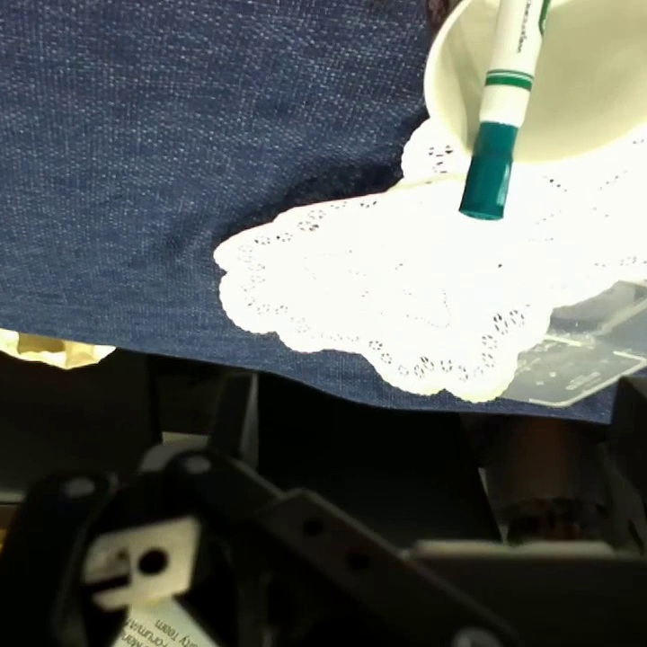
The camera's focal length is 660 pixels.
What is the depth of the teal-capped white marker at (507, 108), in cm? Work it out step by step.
Actual size: about 1.6 cm
Opposite edges: (480, 103), (525, 112)
Size in the image = sqrt((525 - 480)^2 + (112 - 103)^2) = 46 px
Depth = focal length * actual size / size in the image = 660 * 1.6 / 46 = 23.0 cm
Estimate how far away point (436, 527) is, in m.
1.098
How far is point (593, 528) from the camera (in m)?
2.206
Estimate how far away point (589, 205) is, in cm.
41.4
